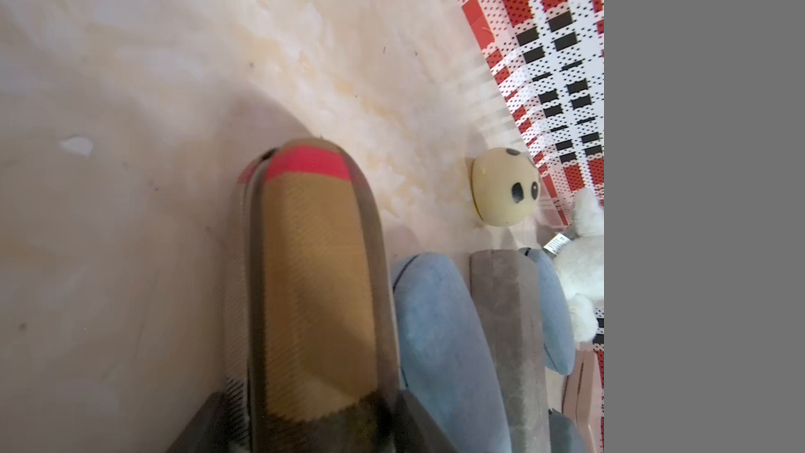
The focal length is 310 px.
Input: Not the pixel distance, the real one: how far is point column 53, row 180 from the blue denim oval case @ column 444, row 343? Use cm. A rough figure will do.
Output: 16 cm
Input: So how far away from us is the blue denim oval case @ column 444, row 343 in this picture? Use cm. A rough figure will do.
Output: 14 cm
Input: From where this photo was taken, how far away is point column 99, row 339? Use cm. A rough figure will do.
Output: 8 cm
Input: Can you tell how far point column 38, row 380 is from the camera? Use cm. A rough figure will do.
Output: 7 cm
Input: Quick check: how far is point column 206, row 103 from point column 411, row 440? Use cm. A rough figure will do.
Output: 12 cm
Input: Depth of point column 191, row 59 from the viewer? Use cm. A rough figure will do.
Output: 11 cm
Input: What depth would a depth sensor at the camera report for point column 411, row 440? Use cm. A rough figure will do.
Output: 8 cm
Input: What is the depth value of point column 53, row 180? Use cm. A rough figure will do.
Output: 8 cm
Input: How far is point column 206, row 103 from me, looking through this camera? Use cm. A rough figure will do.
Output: 11 cm
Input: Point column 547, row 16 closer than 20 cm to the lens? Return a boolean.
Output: False
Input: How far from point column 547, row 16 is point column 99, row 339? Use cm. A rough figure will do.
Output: 53 cm
